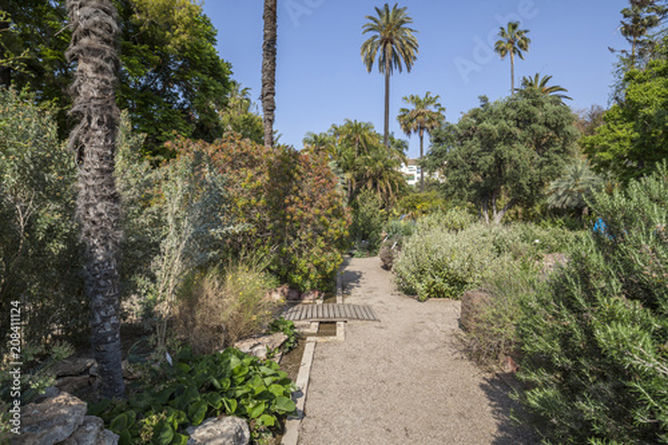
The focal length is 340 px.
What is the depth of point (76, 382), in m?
3.40
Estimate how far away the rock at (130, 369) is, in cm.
407.0
